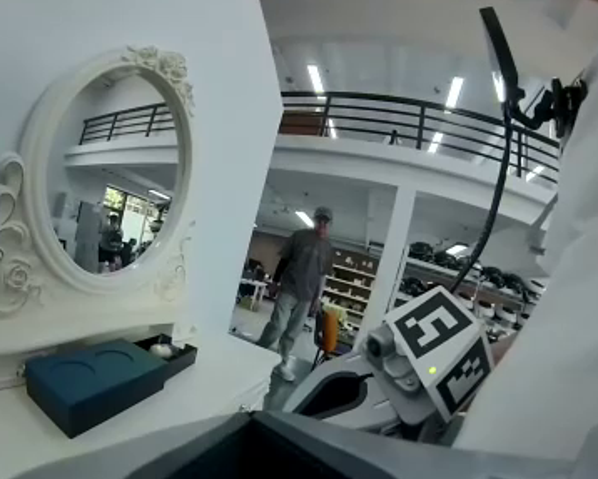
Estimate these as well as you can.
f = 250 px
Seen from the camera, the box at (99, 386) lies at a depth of 29.2 cm.
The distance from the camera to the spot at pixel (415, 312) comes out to 22.2 cm.
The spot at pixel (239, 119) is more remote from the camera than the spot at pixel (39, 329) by 84.3 cm.
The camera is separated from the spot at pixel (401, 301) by 326.2 cm.
